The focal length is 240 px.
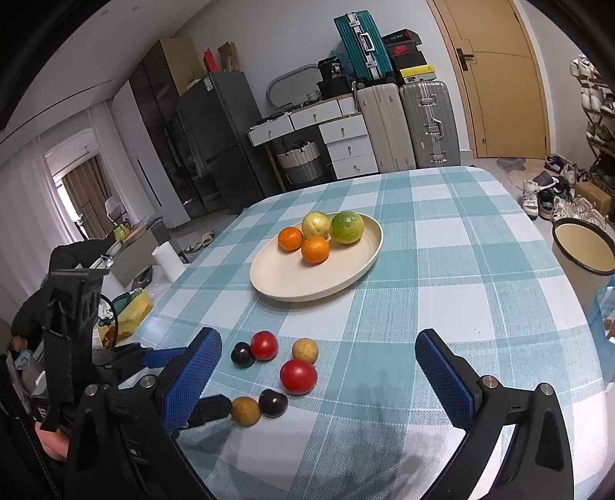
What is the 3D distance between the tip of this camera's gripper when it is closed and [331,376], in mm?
100

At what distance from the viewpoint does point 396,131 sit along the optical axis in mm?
1466

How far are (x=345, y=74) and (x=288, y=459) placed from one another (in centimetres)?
206.0

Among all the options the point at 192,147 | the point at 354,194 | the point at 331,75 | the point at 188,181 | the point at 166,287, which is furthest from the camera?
the point at 188,181

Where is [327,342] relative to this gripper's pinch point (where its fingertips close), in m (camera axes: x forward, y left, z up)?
(0.107, -0.008, -0.042)

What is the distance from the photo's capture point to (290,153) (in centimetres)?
182.2

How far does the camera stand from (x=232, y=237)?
553mm

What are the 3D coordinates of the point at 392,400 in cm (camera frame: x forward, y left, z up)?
(16.5, -6.1, -11.1)

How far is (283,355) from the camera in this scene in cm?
23.9

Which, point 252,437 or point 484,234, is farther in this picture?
point 484,234

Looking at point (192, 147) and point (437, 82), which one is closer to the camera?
point (437, 82)

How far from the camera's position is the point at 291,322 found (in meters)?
0.274

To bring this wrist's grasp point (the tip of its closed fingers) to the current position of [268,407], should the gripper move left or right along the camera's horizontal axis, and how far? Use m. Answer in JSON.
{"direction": "left", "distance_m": 0.044}

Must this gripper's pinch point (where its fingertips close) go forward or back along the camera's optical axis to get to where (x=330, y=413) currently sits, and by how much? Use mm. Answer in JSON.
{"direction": "forward", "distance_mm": 44}

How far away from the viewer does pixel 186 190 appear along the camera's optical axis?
2.602m

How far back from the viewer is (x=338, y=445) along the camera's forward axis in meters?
0.147

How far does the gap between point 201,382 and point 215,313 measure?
28.0 centimetres

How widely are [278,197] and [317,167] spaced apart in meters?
1.399

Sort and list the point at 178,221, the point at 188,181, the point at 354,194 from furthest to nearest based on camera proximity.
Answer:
the point at 178,221, the point at 188,181, the point at 354,194

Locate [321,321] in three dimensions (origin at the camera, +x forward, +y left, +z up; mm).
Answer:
(261, -4, -62)

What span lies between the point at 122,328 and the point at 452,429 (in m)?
0.785

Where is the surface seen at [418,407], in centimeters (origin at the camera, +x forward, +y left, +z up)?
(15.2, -8.0, -11.3)

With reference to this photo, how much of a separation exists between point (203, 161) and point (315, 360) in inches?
102.67

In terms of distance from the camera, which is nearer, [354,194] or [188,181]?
[354,194]

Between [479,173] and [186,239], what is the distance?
9.134ft

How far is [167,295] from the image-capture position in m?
0.448

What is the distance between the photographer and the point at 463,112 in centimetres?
147.3
